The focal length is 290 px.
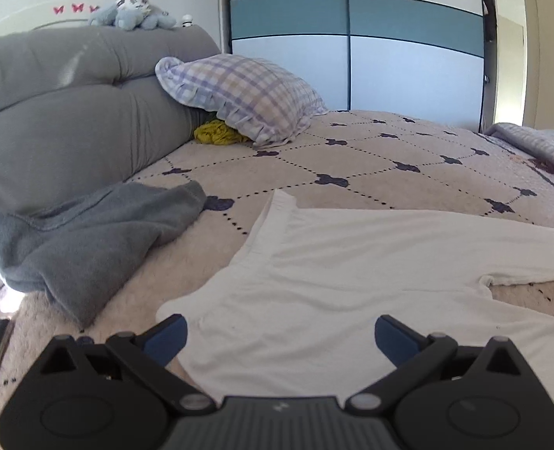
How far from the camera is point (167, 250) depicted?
323mm

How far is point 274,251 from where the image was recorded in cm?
29.0

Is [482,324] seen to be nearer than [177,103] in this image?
Yes

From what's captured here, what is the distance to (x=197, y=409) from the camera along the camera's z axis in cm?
5.5

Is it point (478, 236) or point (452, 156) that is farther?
point (452, 156)

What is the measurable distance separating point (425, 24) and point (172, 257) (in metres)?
1.900

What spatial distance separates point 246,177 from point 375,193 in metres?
0.228

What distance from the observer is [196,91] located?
0.727 m

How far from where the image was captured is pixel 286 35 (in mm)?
1549

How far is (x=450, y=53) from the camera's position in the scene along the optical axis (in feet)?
4.365

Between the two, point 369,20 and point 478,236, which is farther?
point 369,20

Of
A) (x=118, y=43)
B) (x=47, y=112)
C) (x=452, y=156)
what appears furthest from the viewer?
(x=452, y=156)

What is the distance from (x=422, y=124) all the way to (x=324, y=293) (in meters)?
1.181

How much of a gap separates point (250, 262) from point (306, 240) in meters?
0.070

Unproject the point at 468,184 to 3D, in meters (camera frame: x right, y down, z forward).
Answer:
(0.402, -0.092, 0.512)

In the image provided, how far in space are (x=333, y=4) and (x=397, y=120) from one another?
0.947m

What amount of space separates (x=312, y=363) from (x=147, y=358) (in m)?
0.134

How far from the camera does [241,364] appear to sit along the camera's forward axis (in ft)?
0.597

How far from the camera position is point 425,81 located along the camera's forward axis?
146.8cm

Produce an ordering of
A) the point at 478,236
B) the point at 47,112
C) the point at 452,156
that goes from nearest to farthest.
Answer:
the point at 478,236 → the point at 47,112 → the point at 452,156

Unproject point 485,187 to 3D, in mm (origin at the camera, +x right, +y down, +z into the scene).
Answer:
(447, -91, 506)

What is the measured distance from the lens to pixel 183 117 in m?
0.759

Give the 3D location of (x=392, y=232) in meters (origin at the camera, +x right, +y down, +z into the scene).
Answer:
(0.139, 0.007, 0.332)
